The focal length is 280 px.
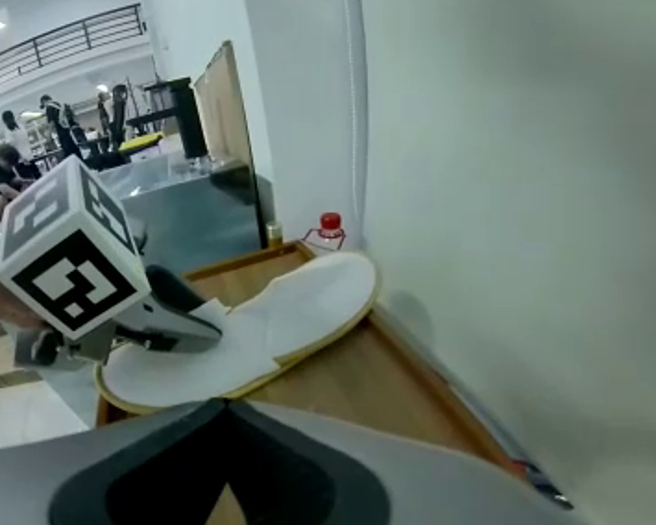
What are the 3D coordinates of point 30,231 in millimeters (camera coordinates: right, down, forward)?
(-140, -16, 83)

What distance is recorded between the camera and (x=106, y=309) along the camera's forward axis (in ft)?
0.391

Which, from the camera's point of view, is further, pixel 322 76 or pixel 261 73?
pixel 322 76

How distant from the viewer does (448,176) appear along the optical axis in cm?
35.3

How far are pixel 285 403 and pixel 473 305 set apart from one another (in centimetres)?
27.2

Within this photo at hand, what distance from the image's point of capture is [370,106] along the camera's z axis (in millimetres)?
414

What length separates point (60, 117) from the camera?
105.32 inches

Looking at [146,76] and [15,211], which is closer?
[15,211]

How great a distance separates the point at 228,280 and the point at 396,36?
409 millimetres

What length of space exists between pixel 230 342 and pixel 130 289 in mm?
142

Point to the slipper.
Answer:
[287,315]

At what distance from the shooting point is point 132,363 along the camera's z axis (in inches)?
7.67

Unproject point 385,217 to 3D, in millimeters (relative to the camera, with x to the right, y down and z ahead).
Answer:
(95, -73, 475)

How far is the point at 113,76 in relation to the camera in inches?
165.82

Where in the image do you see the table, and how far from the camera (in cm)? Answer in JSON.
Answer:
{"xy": [381, 379], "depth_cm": 26.5}

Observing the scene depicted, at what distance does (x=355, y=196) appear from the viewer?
0.489m

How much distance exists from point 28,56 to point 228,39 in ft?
26.559

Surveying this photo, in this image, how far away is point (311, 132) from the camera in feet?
1.362

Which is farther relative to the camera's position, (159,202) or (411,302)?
(411,302)
